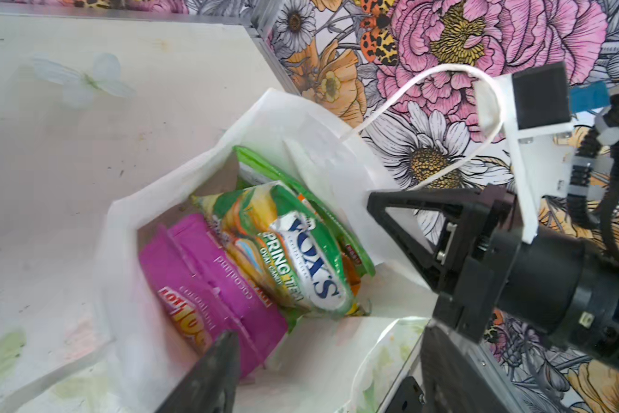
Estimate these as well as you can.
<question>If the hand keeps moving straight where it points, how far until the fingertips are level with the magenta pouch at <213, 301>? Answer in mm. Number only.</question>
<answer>120</answer>
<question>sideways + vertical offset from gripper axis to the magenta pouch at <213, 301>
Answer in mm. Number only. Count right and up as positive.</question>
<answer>(-99, -114)</answer>
